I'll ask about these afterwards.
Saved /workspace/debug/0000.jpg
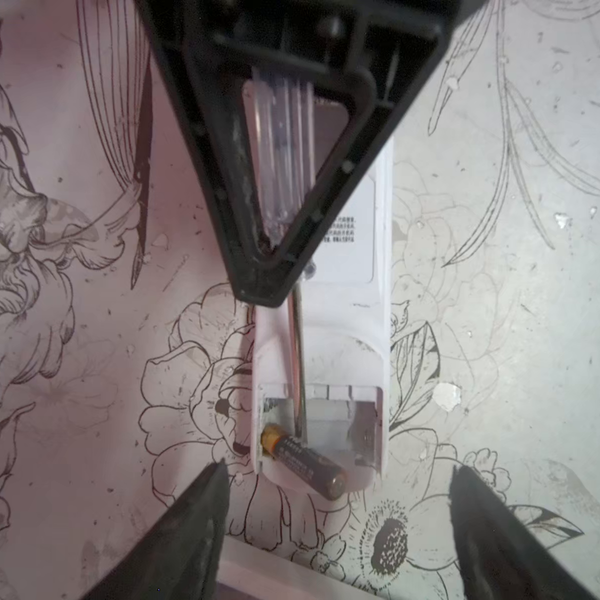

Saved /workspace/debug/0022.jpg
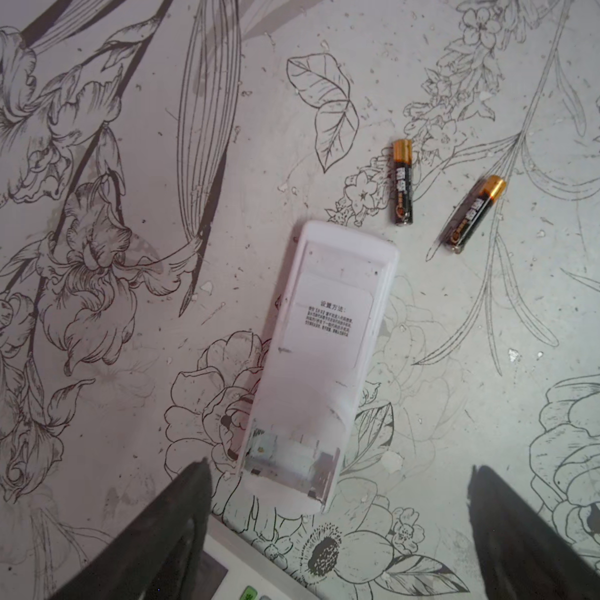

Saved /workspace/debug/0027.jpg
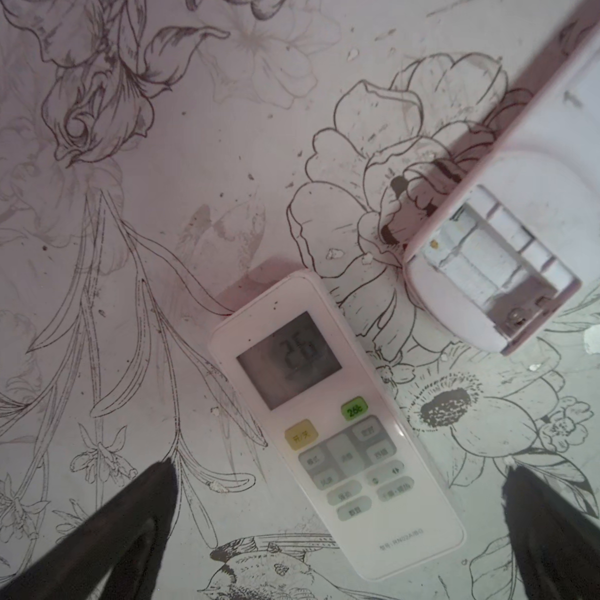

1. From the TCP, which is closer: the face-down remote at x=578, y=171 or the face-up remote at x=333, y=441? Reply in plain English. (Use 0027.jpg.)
That would be the face-up remote.
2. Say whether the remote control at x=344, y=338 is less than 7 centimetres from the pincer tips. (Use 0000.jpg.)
Yes
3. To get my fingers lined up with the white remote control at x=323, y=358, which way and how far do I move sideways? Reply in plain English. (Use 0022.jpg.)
I'd say 0.6 centimetres left.
